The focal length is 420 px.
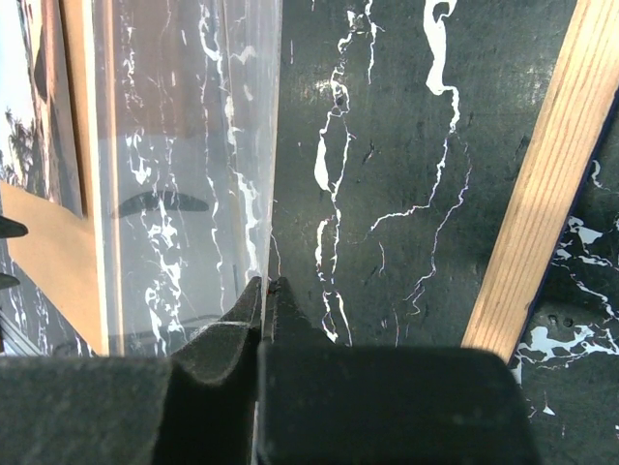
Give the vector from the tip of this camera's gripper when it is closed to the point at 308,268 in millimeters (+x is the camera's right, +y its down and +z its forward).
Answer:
(14, 2, 92)

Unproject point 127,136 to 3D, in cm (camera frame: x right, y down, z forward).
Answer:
(-14.8, -7.8, 33.3)

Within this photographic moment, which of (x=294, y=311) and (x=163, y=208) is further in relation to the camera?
(x=163, y=208)

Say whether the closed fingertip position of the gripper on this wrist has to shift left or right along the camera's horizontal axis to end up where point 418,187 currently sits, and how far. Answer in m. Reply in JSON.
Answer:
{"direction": "right", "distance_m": 0.063}

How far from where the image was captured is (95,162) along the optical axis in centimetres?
36.5

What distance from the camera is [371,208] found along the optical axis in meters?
0.206

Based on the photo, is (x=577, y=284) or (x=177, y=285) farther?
(x=177, y=285)

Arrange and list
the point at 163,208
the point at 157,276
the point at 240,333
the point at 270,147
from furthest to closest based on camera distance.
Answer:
1. the point at 157,276
2. the point at 163,208
3. the point at 270,147
4. the point at 240,333

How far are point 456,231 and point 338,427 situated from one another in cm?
16.4

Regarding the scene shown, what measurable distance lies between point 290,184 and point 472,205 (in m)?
0.099

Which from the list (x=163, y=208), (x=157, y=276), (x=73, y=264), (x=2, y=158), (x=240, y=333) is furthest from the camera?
(x=2, y=158)

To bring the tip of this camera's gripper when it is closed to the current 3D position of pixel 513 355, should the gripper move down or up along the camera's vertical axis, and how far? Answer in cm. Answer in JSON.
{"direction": "down", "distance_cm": 3.2}

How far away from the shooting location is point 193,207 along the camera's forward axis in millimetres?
296

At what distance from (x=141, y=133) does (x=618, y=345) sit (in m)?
0.315

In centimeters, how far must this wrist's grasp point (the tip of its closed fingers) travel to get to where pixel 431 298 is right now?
8.6

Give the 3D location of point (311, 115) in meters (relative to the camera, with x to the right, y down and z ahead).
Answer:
(0.001, -0.060, 0.217)

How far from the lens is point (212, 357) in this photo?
0.248 feet

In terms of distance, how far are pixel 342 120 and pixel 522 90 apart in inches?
3.12

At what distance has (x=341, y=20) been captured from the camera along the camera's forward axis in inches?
7.65

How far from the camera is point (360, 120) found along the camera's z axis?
0.200 metres

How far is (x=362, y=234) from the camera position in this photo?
0.698ft

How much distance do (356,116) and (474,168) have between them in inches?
2.37

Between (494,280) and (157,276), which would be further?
(157,276)

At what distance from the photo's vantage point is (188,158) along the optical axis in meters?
0.289

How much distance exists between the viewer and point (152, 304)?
0.367 metres

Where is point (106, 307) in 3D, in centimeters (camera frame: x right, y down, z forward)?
(-20.3, 7.5, 40.7)

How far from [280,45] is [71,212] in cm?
32.4
